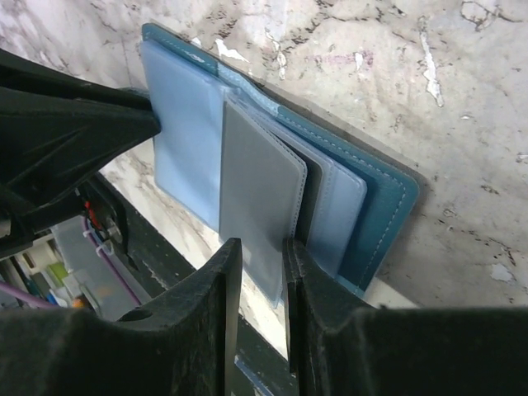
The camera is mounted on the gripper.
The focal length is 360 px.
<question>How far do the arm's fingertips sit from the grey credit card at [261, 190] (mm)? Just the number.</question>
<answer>24</answer>
